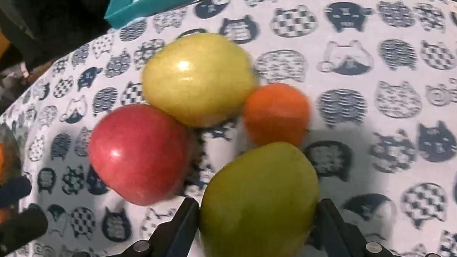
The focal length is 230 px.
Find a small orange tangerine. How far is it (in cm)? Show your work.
Pixel: (275, 114)
Opposite edges: (241, 114), (310, 115)
Span in the image = √((310 − 241)² + (115 − 114)²) = 69 px
Physical span ≈ 4.4 cm
Depth = focal length × physical span / span in the image = 230 × 4.4 / 69 = 14.7 cm
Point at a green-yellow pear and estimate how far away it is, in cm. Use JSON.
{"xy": [257, 212], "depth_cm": 10.2}
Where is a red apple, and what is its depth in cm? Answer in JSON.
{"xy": [139, 153], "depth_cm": 11.9}
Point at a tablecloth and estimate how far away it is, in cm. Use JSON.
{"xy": [431, 100], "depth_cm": 15.0}
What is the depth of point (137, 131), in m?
0.120
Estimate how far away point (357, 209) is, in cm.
14.3
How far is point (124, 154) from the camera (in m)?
0.115
